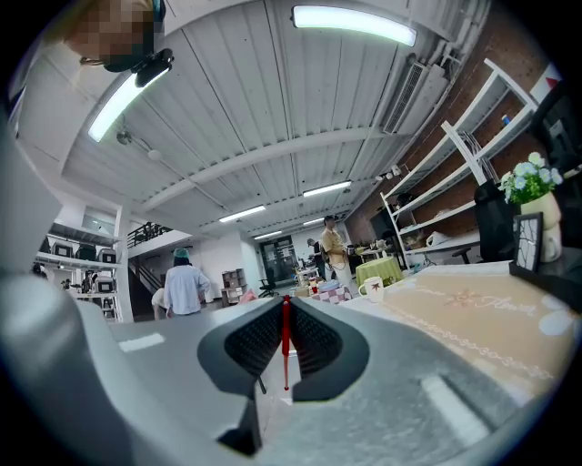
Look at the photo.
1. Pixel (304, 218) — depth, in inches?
206.3 inches
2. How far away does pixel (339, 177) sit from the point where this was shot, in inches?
138.0 inches
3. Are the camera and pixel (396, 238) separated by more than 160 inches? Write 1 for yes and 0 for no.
0
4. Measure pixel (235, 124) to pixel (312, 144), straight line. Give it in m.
1.199 meters
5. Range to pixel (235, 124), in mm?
1532 millimeters
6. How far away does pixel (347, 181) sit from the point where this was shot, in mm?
3004 millimeters
